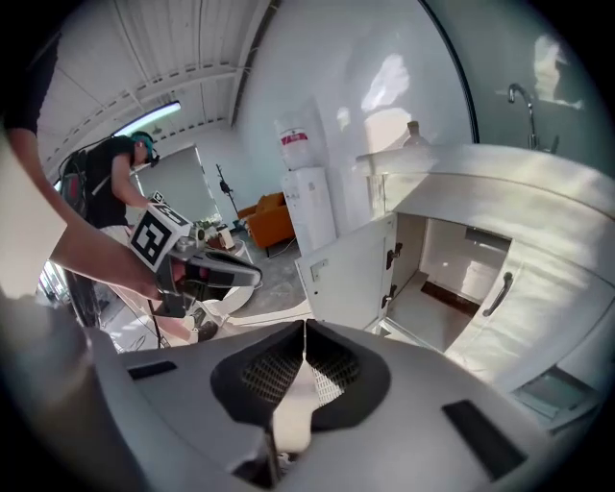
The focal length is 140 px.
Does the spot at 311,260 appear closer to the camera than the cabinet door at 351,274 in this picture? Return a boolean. True
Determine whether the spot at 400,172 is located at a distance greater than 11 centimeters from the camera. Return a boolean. True
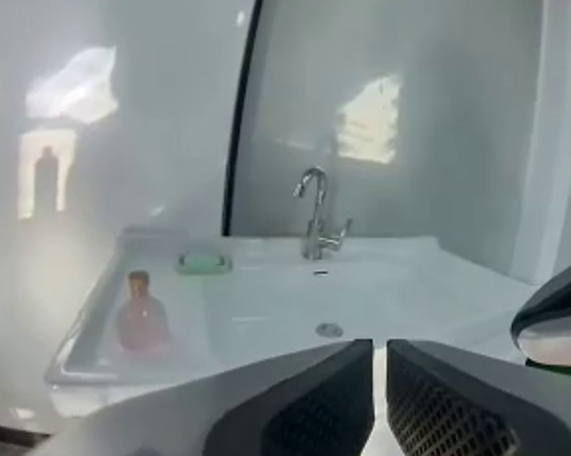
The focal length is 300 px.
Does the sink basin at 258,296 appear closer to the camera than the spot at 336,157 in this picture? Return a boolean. True
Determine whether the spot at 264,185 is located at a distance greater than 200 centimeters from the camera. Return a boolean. False
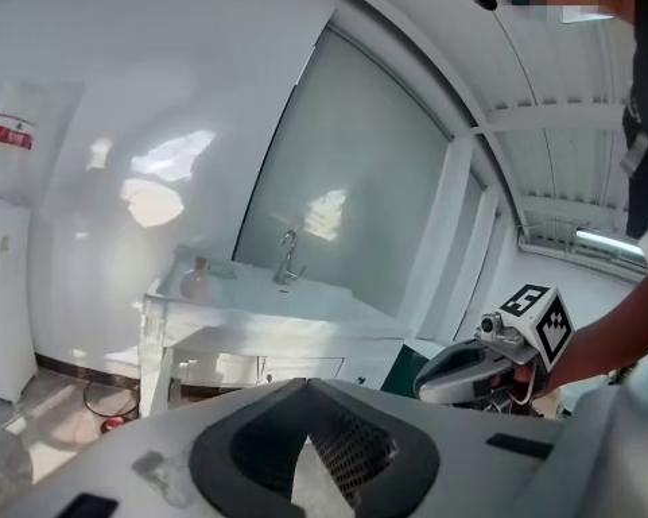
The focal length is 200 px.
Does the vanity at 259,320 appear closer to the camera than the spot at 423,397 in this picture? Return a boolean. False
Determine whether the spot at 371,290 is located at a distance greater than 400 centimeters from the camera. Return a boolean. False
